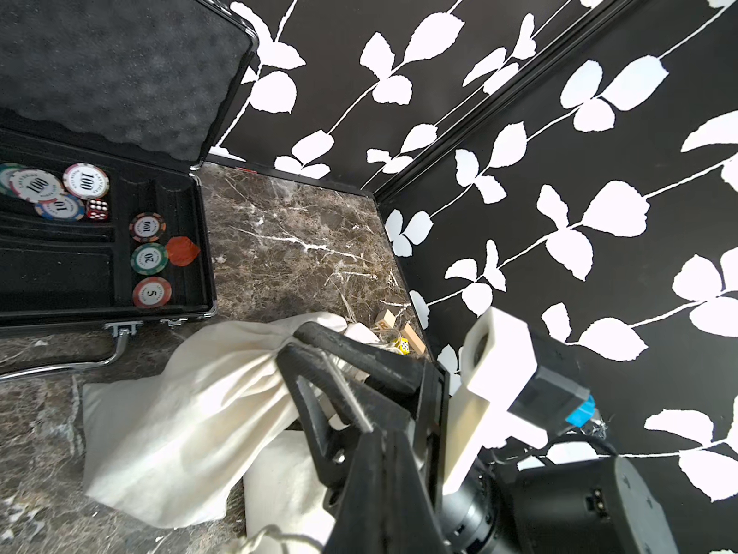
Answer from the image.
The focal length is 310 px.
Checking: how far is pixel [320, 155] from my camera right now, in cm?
68.5 centimeters
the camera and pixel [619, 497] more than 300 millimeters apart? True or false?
false
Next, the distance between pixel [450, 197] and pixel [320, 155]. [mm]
347 millimeters
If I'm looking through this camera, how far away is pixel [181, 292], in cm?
41.6 centimeters
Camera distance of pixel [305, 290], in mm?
577 millimeters
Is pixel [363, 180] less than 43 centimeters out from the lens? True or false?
false
